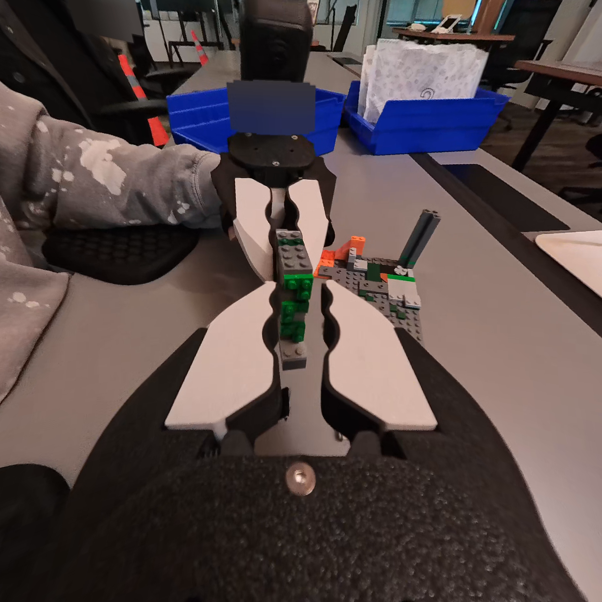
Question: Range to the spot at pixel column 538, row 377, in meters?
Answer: Approximately 0.225 meters.

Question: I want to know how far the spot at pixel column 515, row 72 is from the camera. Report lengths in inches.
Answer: Roughly 112.3 inches.

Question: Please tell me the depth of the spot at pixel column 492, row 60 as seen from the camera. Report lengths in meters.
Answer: Somewhere near 2.931 meters.

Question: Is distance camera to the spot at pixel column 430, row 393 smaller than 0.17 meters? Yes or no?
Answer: Yes

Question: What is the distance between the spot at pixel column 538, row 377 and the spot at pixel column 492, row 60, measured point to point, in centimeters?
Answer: Roughly 442.1 centimeters in a straight line.

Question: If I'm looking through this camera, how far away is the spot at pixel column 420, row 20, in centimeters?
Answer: Estimated at 456.5 centimeters.

